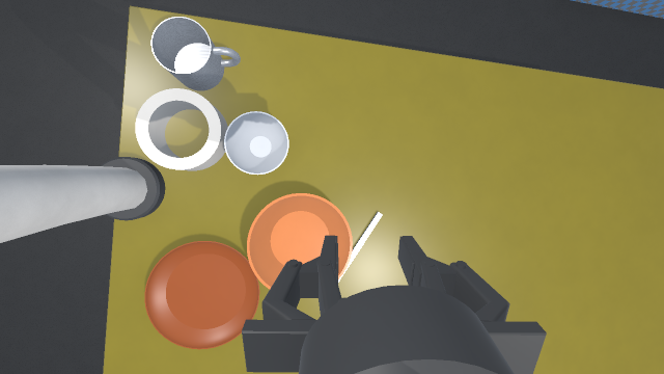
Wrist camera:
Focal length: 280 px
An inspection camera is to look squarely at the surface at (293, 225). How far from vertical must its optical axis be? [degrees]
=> 0
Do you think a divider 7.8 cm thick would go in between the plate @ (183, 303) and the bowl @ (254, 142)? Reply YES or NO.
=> YES.
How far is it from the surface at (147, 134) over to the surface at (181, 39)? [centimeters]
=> 14.4
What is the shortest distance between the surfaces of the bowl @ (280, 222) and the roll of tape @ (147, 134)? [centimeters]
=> 9.9
